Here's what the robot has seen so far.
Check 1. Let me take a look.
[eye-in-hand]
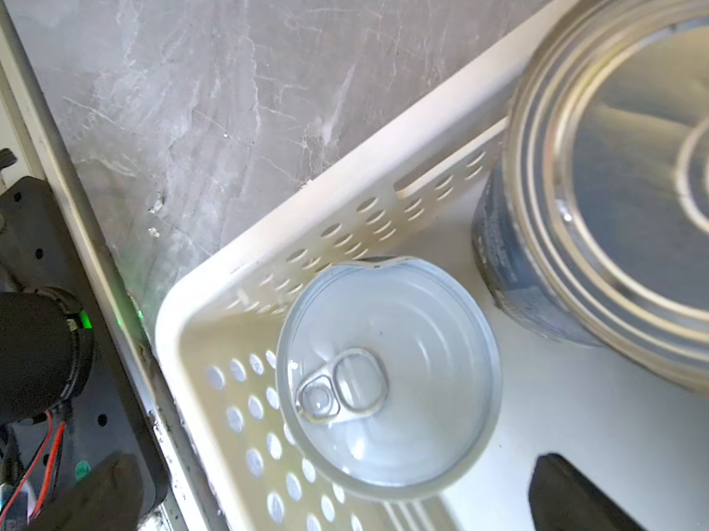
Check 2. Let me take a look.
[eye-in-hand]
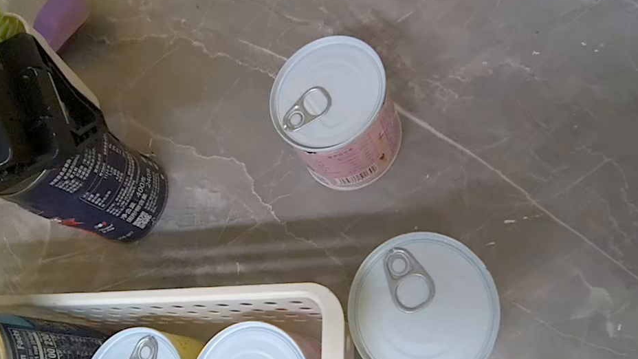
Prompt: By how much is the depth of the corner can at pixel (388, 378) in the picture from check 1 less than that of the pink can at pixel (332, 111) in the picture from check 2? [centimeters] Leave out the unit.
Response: 14.8

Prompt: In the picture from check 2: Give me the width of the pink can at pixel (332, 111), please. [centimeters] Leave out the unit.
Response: 7.2

